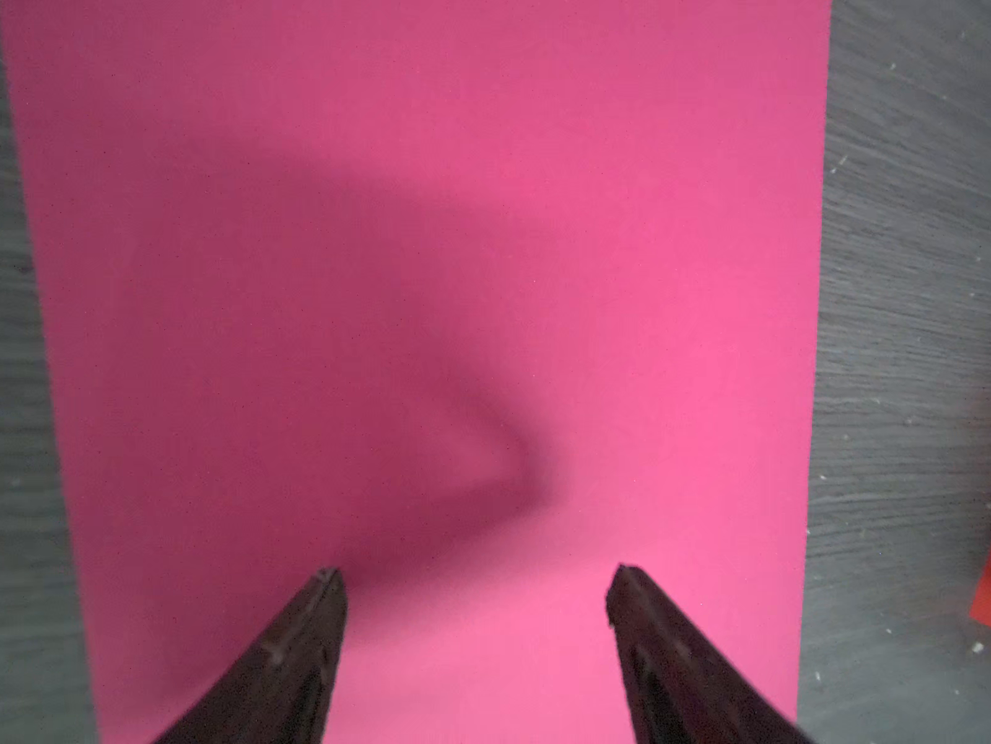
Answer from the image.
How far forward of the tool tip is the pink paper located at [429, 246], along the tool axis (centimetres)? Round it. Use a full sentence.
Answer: Along where the gripper points, the separation between its tips and the pink paper located at [429, 246] is 4 centimetres.
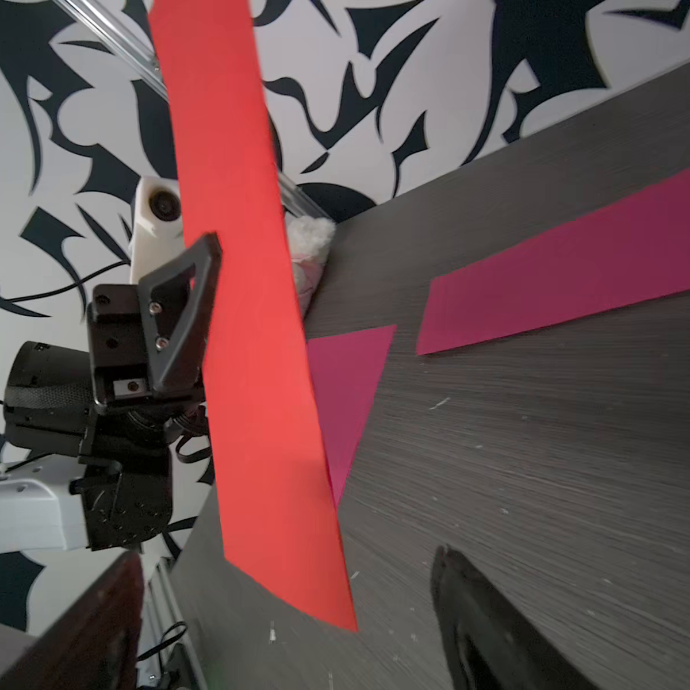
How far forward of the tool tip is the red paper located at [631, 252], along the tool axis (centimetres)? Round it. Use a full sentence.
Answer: Along where the gripper points, the separation between its tips and the red paper located at [631, 252] is 24 centimetres.
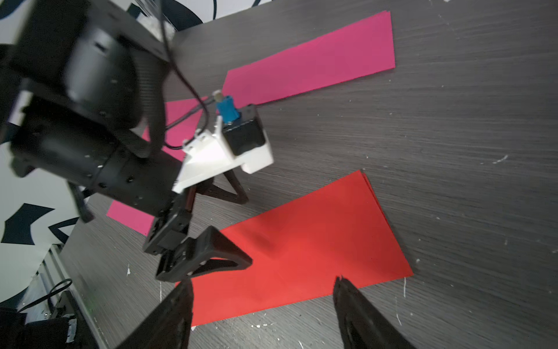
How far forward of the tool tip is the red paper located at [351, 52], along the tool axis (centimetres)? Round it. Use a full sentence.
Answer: Along where the gripper points, the separation between its tips and the red paper located at [351, 52] is 27 centimetres.
